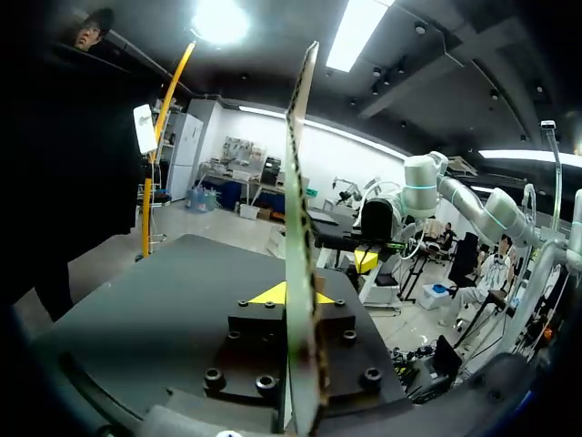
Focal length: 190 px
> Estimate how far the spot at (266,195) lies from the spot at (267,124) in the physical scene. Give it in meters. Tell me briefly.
About 1.91 m apart.
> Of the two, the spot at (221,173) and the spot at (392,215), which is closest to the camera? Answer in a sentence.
The spot at (392,215) is nearer.
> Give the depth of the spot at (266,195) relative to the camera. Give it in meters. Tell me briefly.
Maybe 4.51 m.
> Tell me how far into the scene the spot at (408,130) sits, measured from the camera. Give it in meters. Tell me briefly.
About 4.30 m from the camera.
